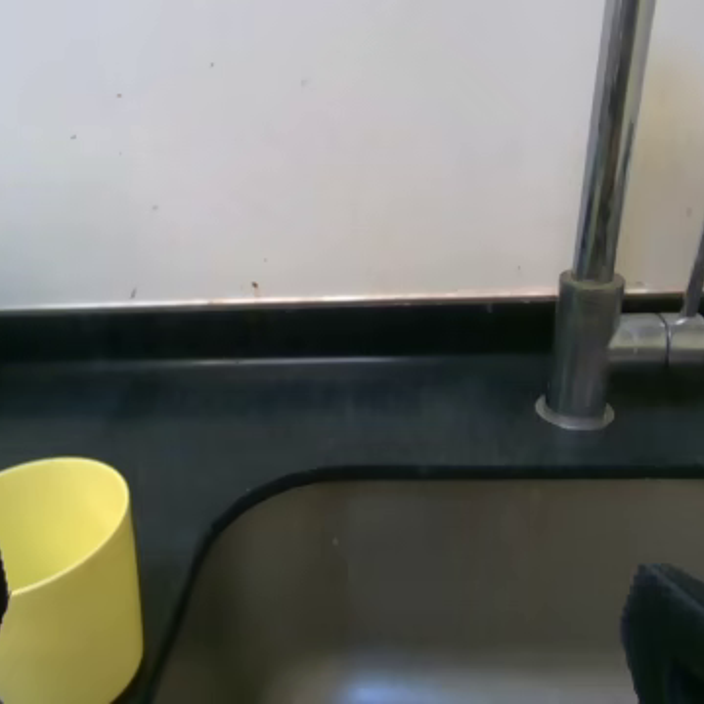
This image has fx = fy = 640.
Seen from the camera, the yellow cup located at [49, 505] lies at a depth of 261 mm.
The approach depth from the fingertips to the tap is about 261 mm.
